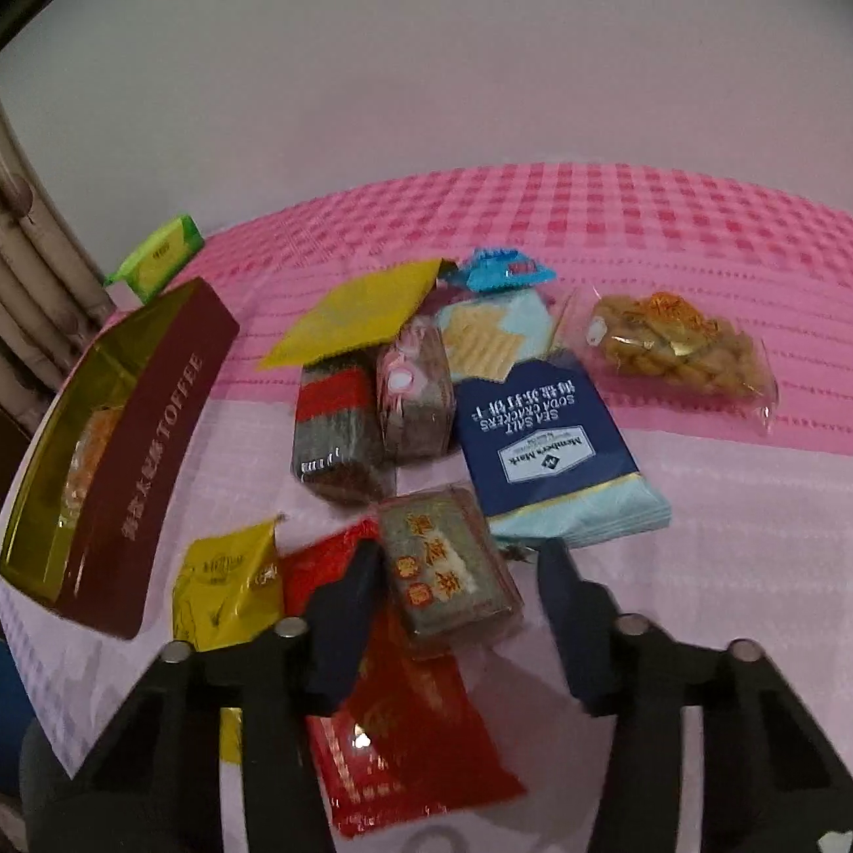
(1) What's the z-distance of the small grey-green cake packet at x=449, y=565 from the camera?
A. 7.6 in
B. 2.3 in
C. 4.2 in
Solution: C
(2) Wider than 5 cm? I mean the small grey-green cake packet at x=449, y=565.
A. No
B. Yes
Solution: A
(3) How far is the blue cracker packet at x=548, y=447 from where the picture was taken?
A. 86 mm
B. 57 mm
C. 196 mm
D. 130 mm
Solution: D
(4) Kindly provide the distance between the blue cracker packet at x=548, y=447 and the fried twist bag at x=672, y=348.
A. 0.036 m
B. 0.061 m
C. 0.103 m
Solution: B
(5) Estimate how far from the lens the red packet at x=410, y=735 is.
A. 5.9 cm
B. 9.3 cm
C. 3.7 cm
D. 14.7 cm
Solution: B
